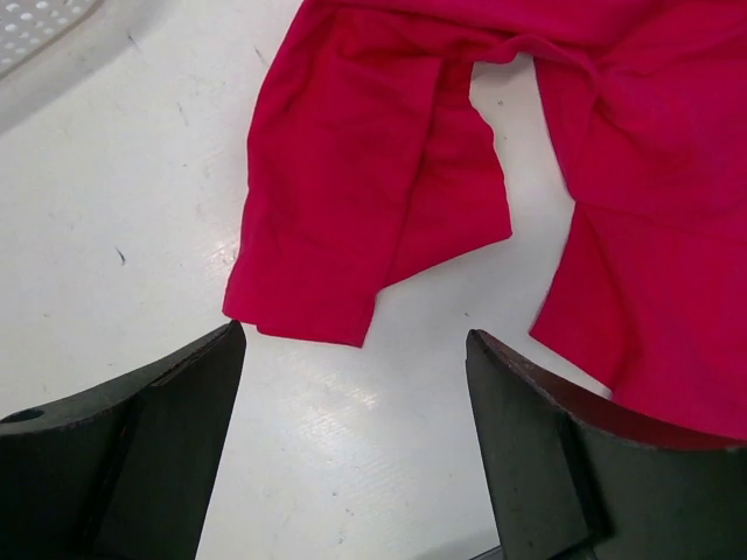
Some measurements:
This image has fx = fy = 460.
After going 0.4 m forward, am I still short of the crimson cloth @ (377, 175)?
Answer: no
